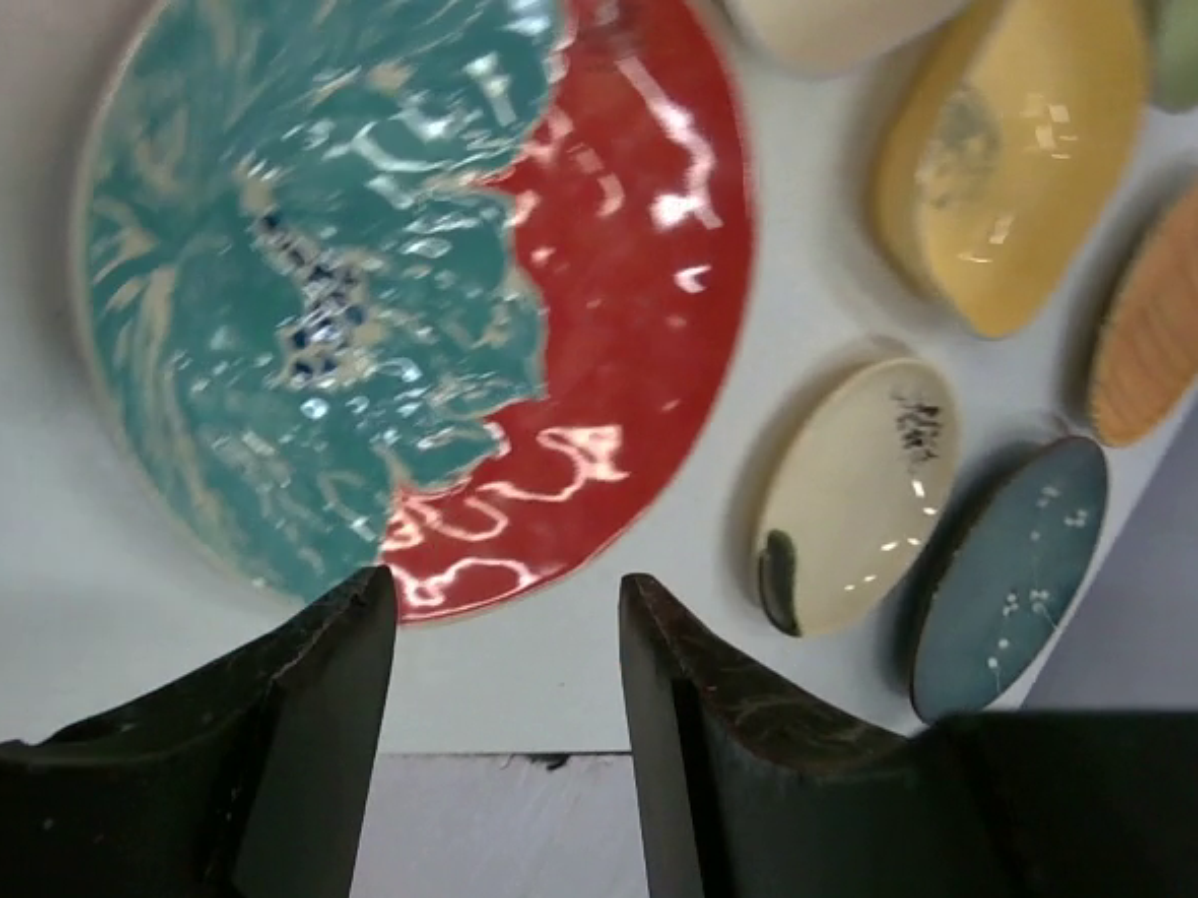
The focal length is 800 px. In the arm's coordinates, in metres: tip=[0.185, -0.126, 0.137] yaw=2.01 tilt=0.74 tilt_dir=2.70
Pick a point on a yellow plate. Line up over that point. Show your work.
Yellow plate: pixel (1016, 131)
Going straight down, the gripper lands at: (300, 423)
Error right in the image ≈ 0.353 m
Error up in the image ≈ 0.075 m
Image right, in the arm's axes = (cos(yaw), sin(yaw)) = (cos(2.01), sin(2.01)) = (-0.425, 0.905)
Image up, in the arm's axes = (-sin(yaw), cos(yaw)) = (-0.905, -0.425)
Move = error right * image right + error up * image up = 0.353 * (-0.425, 0.905) + 0.075 * (-0.905, -0.425) = (-0.218, 0.288) m
New position = tip + move = (0.185, -0.126) + (-0.218, 0.288) = (-0.033, 0.162) m
Distance to move = sqrt((-0.218)^2 + 0.288^2) = 0.361 m
Already lined up (within 0.02 m)? 0.361 >= 0.02, so no
